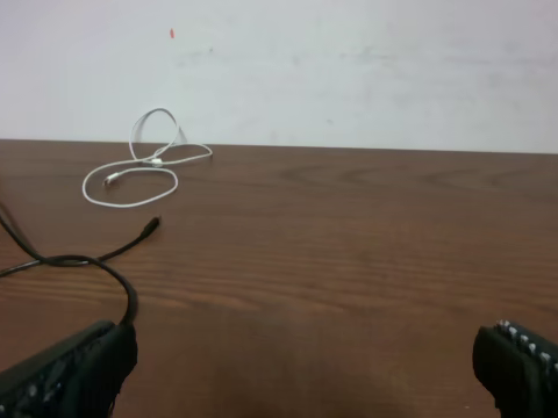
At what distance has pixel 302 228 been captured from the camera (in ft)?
1.38

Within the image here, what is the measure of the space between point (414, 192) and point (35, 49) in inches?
22.91

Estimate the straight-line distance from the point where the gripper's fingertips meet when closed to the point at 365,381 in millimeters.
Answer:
195

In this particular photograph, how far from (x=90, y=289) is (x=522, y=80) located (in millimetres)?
616

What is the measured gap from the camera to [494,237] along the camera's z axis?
0.40 m

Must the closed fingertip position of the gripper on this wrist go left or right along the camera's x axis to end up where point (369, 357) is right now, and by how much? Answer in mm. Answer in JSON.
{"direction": "right", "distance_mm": 61}

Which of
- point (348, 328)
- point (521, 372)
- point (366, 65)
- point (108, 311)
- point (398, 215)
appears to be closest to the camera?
point (521, 372)

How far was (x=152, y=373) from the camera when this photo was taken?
27.4 cm

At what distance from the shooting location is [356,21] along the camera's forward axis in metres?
0.51

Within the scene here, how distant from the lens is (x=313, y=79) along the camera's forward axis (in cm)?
55.9

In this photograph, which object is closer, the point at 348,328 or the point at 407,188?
the point at 348,328

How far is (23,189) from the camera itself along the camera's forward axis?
503 millimetres

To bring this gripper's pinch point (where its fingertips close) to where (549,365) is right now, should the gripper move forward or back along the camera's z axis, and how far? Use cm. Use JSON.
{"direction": "back", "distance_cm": 2.9}

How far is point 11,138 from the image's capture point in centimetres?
65.5

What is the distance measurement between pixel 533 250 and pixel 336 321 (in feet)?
0.78

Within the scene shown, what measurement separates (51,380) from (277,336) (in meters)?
0.24

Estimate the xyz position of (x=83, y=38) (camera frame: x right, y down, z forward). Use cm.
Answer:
(-28.0, -24.6, 56.4)

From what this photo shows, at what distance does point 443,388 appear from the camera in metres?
0.25

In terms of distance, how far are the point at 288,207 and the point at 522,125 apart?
40.5cm

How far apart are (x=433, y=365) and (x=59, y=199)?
0.45 m

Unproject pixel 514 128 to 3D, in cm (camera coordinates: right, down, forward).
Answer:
(37.2, -12.8, 56.5)

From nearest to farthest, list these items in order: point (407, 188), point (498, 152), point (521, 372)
point (521, 372) → point (407, 188) → point (498, 152)

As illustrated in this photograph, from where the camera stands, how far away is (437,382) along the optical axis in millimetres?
257

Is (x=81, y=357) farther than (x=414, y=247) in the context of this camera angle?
No

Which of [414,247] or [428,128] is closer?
[414,247]

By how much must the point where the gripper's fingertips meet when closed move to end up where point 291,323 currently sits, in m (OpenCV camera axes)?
(0.004, 0.059, 0.212)

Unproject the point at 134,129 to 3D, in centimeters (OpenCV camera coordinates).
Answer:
(-23.1, -12.9, 62.7)
